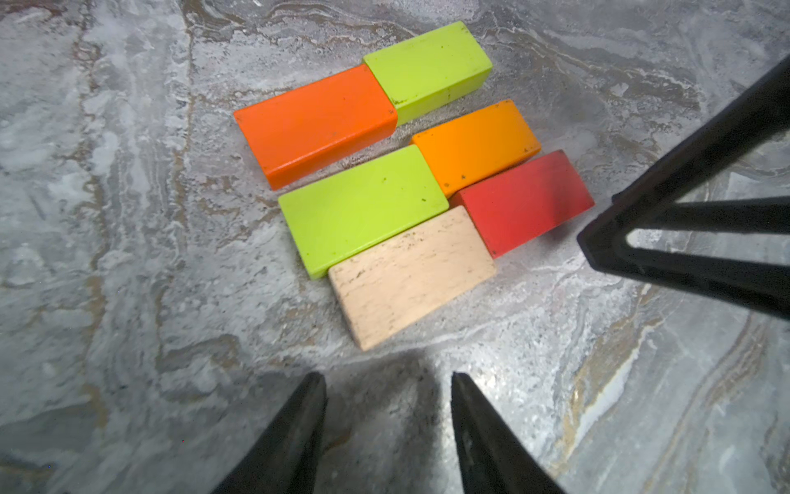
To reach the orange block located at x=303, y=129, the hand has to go left.
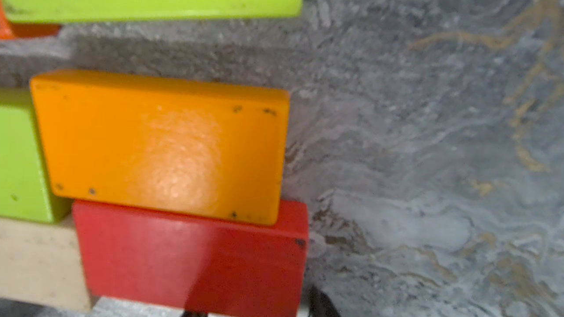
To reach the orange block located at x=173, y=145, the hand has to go left.
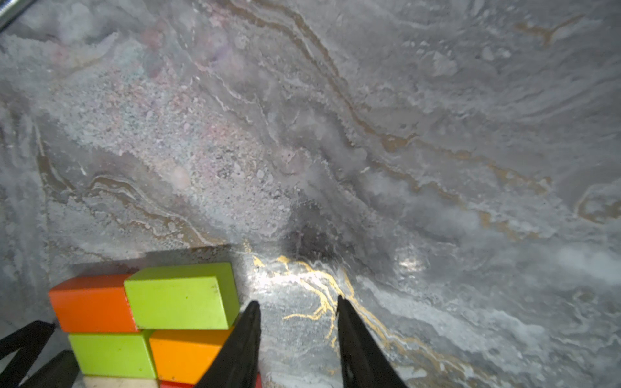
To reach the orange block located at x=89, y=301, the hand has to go left.
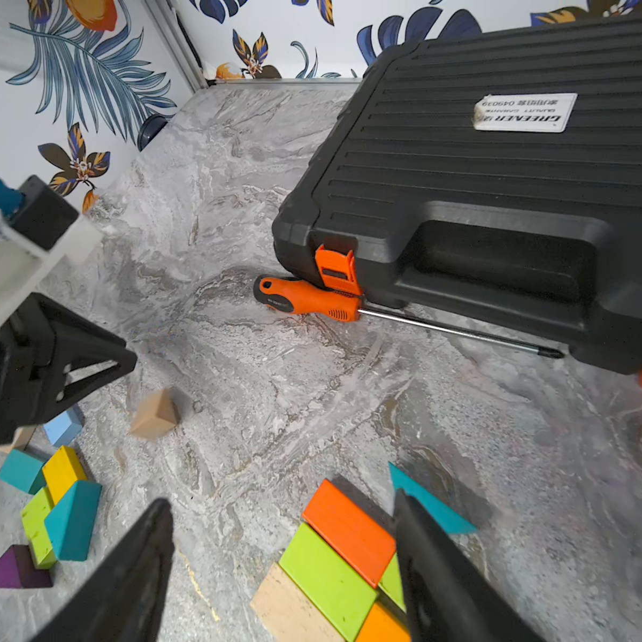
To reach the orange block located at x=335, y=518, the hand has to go right.
